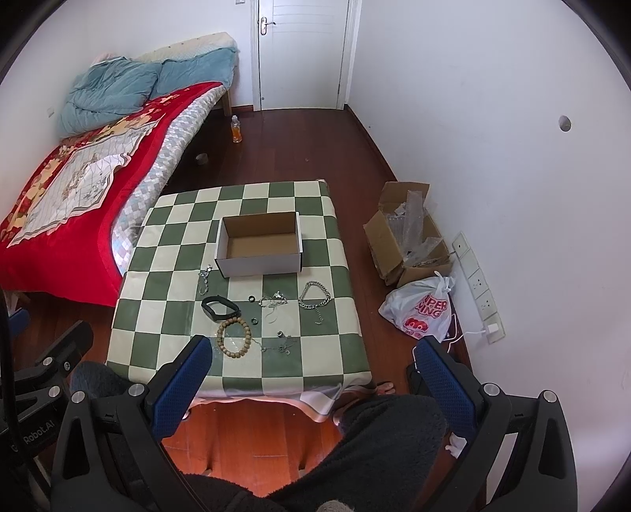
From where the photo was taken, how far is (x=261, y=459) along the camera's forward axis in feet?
2.085

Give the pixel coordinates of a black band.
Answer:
[220,306]

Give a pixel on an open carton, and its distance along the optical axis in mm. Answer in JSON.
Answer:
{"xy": [406, 240], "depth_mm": 1067}

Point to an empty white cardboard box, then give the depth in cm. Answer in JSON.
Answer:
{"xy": [260, 246], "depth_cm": 57.9}

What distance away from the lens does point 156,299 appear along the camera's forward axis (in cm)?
48.1

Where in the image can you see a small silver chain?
[204,276]

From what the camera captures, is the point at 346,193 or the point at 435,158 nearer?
the point at 435,158

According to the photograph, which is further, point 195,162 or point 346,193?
point 195,162

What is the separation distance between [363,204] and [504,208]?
2.786 ft

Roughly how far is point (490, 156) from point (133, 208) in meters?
1.227

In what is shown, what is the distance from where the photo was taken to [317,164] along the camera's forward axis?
5.094 feet

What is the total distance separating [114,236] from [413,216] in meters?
1.179

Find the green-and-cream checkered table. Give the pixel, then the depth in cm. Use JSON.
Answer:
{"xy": [166, 252], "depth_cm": 55.4}

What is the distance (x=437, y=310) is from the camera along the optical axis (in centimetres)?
77.6

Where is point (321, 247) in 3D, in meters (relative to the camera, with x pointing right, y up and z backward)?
(0.019, 0.049, -0.590)

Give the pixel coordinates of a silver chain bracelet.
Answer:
[314,296]

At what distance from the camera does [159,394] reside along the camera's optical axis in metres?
0.061

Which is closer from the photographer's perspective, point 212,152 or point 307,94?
point 212,152

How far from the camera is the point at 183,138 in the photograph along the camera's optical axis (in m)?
0.949

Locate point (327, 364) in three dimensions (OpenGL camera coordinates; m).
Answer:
(0.027, -0.184, -0.438)

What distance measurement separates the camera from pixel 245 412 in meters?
0.728

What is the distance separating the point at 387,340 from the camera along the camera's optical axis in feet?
3.039

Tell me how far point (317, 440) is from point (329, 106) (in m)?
2.767
